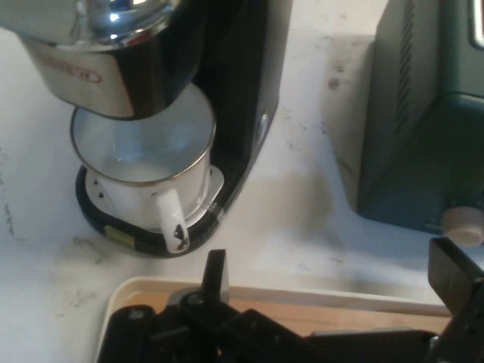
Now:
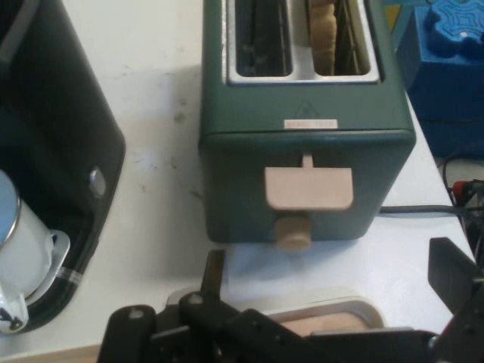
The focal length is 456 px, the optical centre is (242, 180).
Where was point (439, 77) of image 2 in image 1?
out of view
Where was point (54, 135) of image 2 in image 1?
[262, 66]
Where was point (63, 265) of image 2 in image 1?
[215, 201]
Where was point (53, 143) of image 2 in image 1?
[259, 73]
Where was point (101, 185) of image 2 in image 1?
[263, 132]
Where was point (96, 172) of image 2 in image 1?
[265, 116]
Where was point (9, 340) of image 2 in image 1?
[147, 262]
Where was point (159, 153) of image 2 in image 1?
[311, 115]
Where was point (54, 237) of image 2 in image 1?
[210, 171]
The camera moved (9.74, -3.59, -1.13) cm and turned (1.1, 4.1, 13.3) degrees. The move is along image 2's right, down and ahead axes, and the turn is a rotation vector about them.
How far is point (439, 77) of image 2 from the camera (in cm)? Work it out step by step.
Match in image 1: out of view, so can't triangulate
Depth ≈ 85.6 cm
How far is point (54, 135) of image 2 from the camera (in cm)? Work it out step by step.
Match in image 1: (262, 66)
Lens distortion: small
Without the rotation = (262, 66) rotated by (-1.1, -4.1, -13.3) degrees = (204, 77)
Disparity in x = 204 − 54 = 150 px
Pixels from centre = 204 − 242 = -38 px
Depth = (focal length × move right − pixels from centre × move ahead) / disparity = (456 × 9.74 − (-38) × (-1.13)) / 150 = (4441.44 − 42.94) / 150 = 4398.5 / 150 = 29.3 cm
